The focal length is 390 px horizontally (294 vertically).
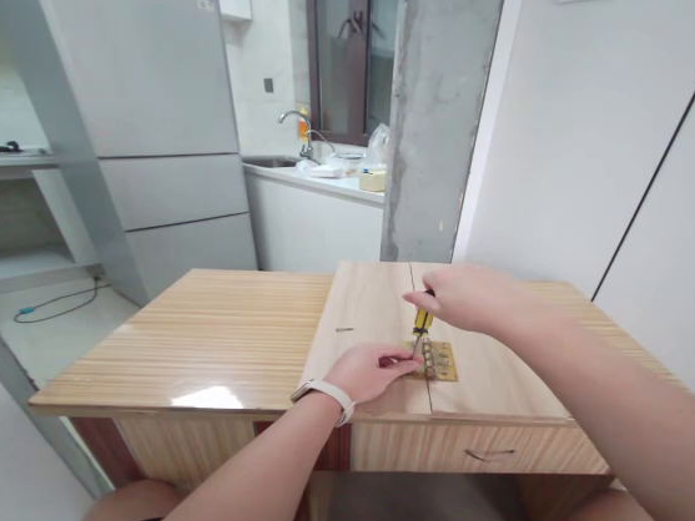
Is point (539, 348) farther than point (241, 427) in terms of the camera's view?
No

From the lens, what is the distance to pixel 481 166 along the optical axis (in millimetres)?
927

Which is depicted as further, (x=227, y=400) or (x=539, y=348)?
(x=227, y=400)

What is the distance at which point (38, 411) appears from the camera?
53.8cm

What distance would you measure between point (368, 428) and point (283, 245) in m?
1.645

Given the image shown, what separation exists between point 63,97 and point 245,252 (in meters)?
0.971

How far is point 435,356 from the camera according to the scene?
1.777 ft

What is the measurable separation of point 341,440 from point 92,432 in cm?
34.9

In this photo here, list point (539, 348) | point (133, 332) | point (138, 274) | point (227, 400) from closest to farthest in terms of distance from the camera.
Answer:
1. point (539, 348)
2. point (227, 400)
3. point (133, 332)
4. point (138, 274)

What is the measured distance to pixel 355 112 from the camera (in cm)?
212.8

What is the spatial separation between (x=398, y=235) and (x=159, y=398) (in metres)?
0.834

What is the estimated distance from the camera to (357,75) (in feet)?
6.652

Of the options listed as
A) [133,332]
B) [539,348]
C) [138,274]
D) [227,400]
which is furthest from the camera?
[138,274]

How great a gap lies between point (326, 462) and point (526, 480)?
30.80 inches

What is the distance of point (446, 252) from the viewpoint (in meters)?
1.058

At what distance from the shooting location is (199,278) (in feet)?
2.862

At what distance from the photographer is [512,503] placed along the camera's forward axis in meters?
0.957

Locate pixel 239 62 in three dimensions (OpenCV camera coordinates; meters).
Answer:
(-0.647, -1.608, 2.611)

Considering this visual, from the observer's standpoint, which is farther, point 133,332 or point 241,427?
point 133,332

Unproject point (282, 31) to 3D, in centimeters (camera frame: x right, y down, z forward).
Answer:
(-32.0, -153.9, 215.4)

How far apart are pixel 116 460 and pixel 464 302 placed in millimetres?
620

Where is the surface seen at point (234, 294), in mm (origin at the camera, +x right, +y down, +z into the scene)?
(-218, 90, 788)

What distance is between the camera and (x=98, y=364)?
0.583 metres
